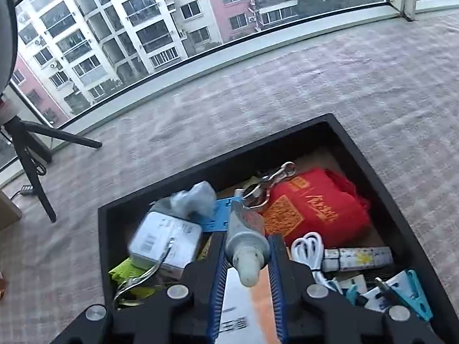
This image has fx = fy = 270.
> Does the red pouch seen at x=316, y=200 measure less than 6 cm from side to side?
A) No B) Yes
A)
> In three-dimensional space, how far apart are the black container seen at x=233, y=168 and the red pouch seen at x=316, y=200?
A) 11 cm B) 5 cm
A)
